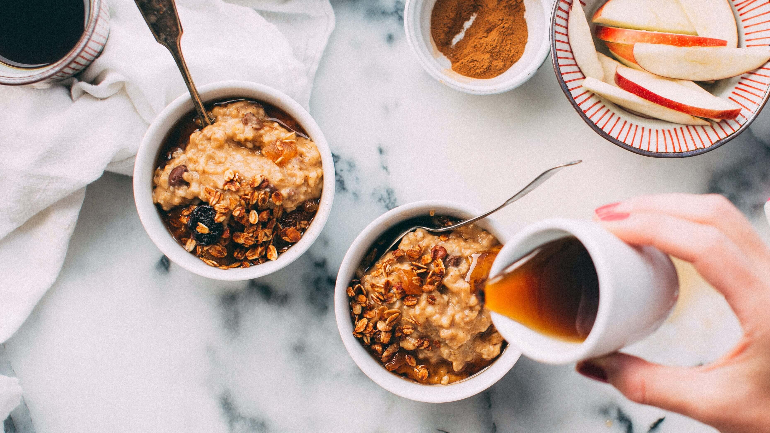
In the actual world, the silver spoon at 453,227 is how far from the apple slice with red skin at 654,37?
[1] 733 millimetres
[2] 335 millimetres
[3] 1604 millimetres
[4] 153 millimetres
4
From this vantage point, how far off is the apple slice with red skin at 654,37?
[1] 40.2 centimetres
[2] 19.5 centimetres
1
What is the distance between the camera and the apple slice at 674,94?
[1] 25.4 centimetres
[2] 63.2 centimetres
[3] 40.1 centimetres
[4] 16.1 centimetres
3
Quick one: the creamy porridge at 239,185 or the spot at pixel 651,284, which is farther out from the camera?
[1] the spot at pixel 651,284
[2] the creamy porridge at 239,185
2
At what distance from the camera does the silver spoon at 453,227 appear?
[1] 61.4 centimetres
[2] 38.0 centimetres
2
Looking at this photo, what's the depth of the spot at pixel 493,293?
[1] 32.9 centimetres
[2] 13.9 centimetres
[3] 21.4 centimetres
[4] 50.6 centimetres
1
